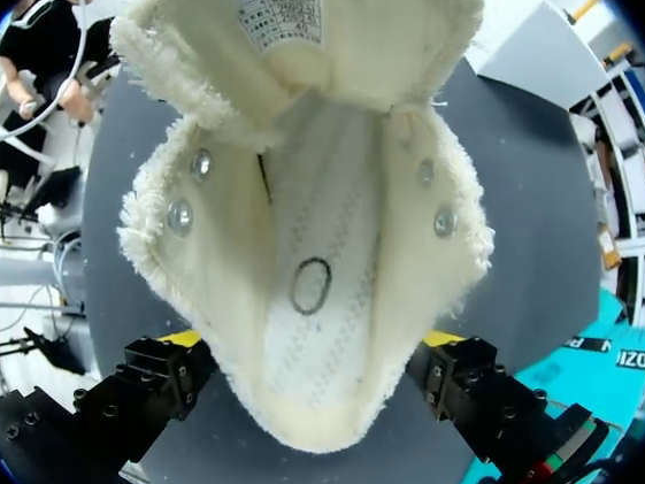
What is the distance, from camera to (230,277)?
91 millimetres

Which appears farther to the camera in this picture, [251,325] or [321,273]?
[321,273]

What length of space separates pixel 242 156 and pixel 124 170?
0.135 m

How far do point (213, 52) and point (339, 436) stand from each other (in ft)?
0.548

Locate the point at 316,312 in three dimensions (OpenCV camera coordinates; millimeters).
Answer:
(-3, 40, 137)

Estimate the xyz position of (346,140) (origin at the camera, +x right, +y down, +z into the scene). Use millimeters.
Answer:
(17, -70, 159)

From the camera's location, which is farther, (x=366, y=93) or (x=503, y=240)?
(x=503, y=240)

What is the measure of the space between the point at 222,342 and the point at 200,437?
14.1 cm

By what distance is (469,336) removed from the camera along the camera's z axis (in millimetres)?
156

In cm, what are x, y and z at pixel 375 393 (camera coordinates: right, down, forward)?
(2.5, 7.1, 9.6)

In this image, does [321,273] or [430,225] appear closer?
[430,225]

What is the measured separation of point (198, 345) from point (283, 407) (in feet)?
0.233

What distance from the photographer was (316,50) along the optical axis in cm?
6.5

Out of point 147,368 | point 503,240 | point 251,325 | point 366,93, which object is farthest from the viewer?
point 503,240

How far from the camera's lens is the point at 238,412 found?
0.134 m

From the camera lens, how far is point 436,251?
71mm

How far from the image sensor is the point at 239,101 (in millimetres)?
60

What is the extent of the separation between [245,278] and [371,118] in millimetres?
142

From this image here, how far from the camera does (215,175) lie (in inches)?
2.98

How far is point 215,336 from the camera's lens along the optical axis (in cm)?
7.4

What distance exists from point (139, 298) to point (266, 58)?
168mm

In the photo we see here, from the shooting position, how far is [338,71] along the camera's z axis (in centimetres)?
7.5

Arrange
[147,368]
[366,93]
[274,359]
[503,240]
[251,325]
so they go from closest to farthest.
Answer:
1. [147,368]
2. [366,93]
3. [251,325]
4. [274,359]
5. [503,240]
